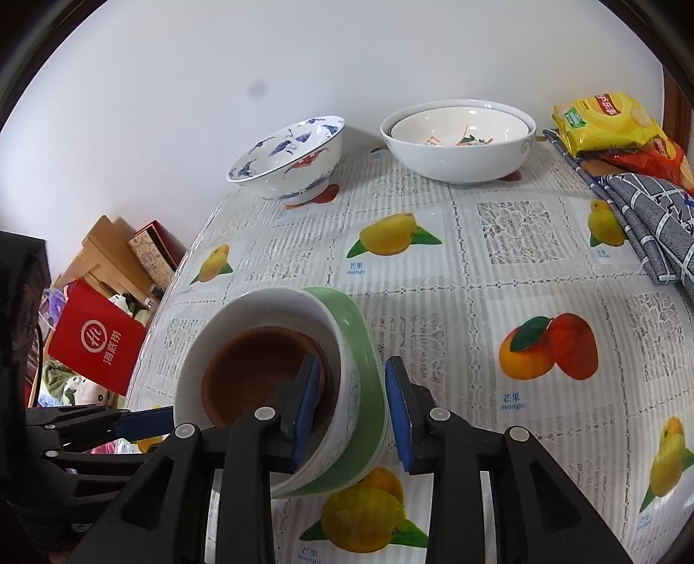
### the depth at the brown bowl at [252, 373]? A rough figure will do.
0.15 m

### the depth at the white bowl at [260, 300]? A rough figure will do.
0.16 m

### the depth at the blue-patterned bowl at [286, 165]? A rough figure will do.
0.26 m

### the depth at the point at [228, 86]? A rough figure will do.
0.31 m

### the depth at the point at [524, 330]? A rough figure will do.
0.16 m

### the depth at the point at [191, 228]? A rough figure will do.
0.59 m

